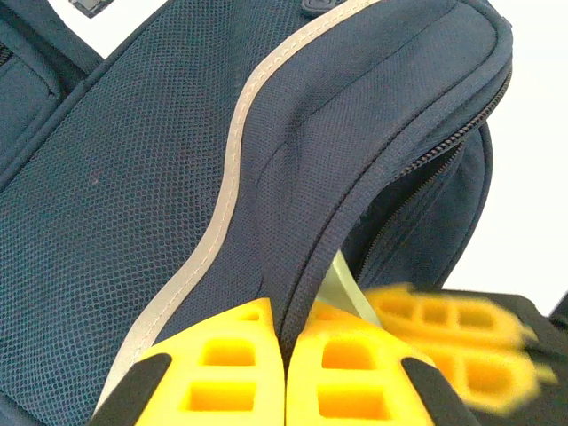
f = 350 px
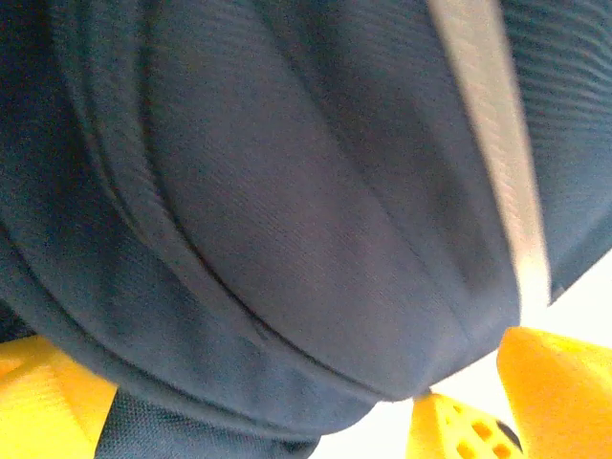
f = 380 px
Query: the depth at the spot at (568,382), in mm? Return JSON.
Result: {"answer_mm": 68}
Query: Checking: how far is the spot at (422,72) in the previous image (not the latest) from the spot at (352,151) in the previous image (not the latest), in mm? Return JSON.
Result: {"answer_mm": 29}
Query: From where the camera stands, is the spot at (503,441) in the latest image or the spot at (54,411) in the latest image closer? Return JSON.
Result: {"answer": "spot at (54,411) in the latest image"}
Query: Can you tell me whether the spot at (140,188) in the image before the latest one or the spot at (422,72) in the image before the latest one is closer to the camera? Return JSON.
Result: {"answer": "spot at (422,72) in the image before the latest one"}
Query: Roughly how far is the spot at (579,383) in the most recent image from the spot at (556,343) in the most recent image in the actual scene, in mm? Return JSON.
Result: {"answer_mm": 18}
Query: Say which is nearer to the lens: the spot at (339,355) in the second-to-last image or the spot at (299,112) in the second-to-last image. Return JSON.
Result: {"answer": "spot at (339,355) in the second-to-last image"}
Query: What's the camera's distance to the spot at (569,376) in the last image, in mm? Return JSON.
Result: {"answer_mm": 68}
